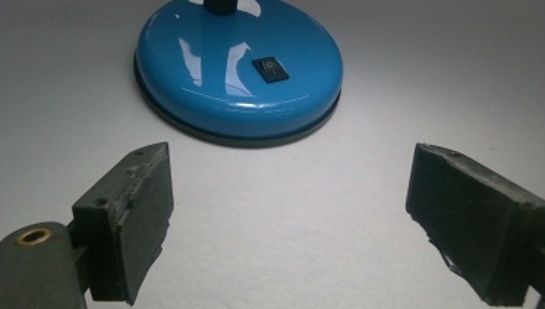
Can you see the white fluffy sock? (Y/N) N
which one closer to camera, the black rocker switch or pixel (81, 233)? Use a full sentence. Comparing the black rocker switch with pixel (81, 233), the nearer to the camera is pixel (81, 233).
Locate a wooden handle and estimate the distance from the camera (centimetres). This photo doesn't show any wooden handle.
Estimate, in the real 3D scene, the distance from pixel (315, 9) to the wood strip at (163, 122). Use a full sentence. There isn't a wood strip in this view.
